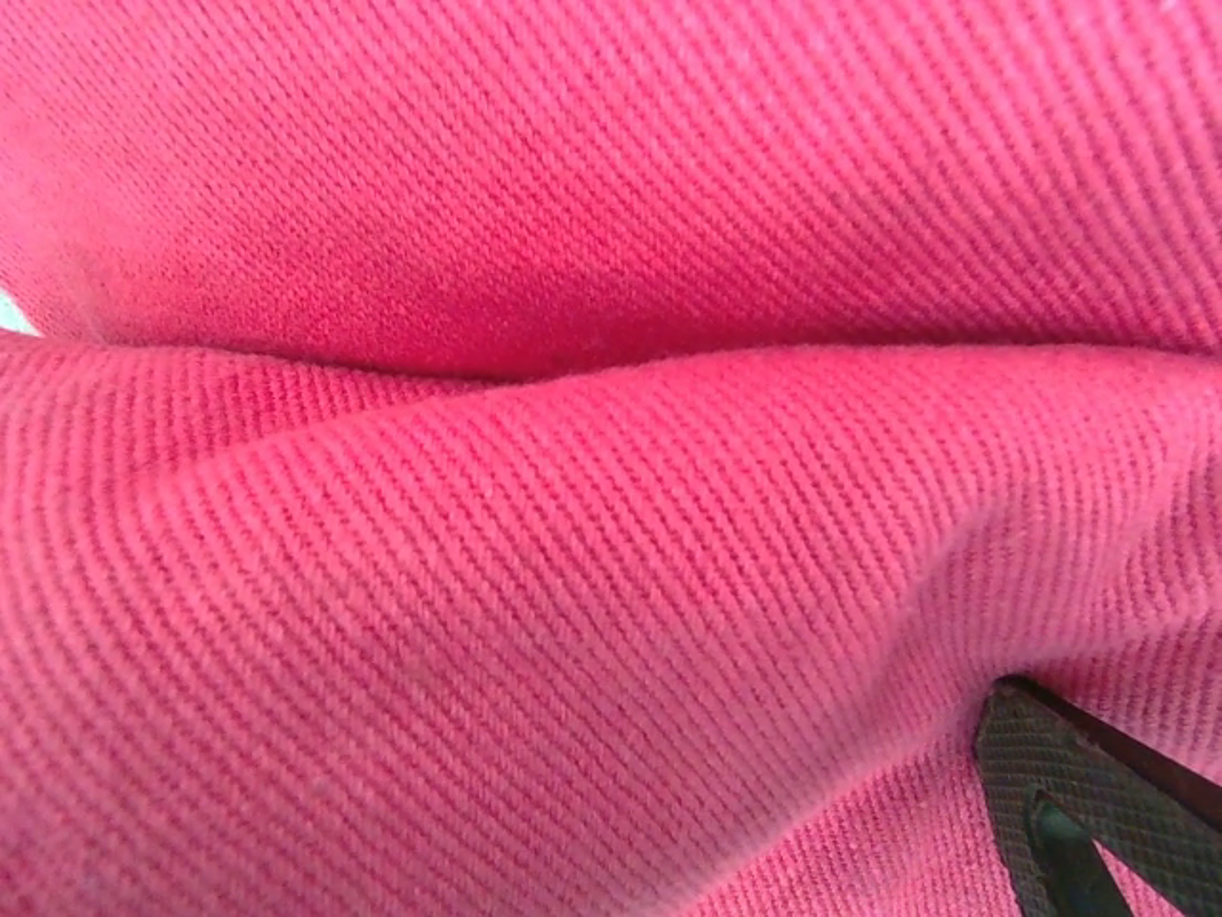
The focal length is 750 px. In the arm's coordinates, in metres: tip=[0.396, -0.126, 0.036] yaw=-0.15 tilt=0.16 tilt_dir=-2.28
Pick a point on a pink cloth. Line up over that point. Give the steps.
Pink cloth: at (638, 639)
Spot straight below the gripper: (620, 723)
Offset right in the image ≈ 0.003 m
Offset up in the image ≈ 0.029 m
Image right, in the arm's axes = (cos(yaw), sin(yaw)) = (cos(-0.15), sin(-0.15)) = (0.989, -0.149)
Image up, in the arm's axes = (-sin(yaw), cos(yaw)) = (0.149, 0.989)
Move = offset right × image right + offset up × image up = 0.003 × (0.989, -0.149) + 0.029 × (0.149, 0.989) = (0.007, 0.028) m
New position = tip + move = (0.396, -0.126) + (0.007, 0.028) = (0.403, -0.098) m
Length of the move = √(0.007² + 0.028²) = 0.029 m
Lined up before the move (within 0.02 m)? 0.029 ≥ 0.02, so no
